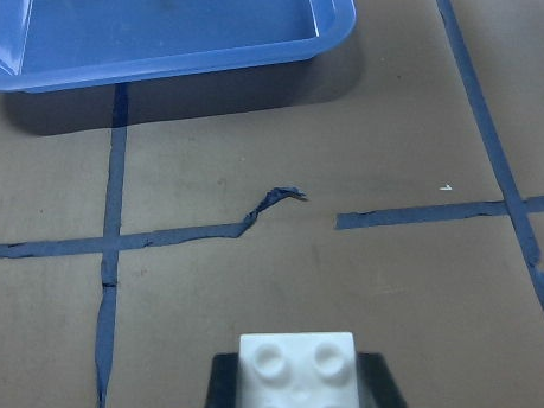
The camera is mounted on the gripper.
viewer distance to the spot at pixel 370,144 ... 0.351 m
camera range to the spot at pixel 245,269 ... 0.314 m
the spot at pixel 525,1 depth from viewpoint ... 0.404 m
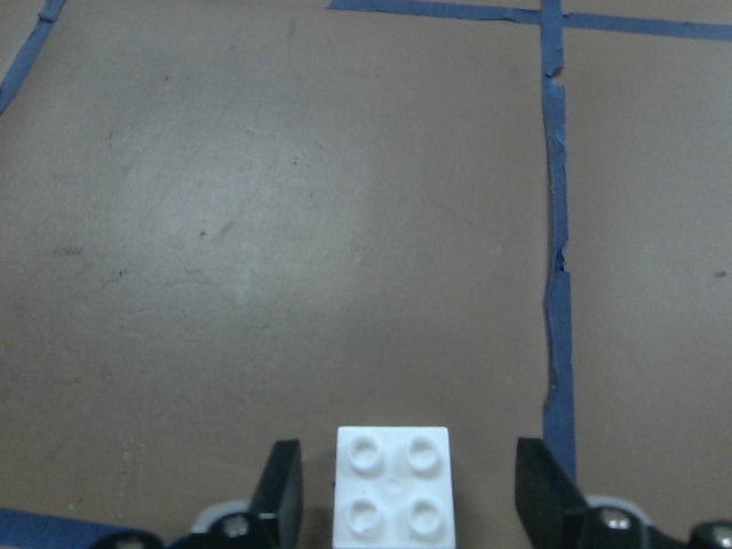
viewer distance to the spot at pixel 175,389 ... 0.177 m
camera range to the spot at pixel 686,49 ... 0.239 m
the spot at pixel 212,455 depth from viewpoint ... 0.168 m
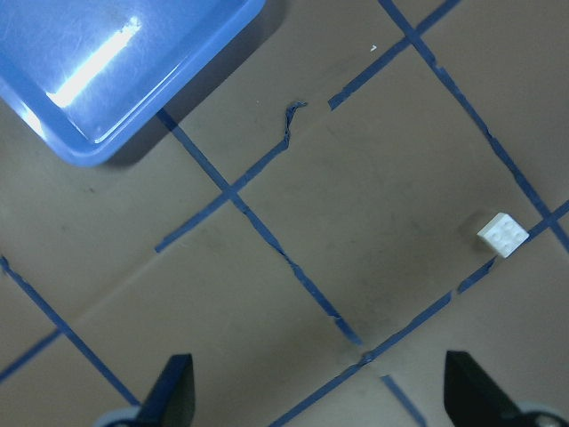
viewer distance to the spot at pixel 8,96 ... 0.386 m
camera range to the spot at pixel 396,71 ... 0.408 m
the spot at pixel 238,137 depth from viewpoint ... 0.419 m
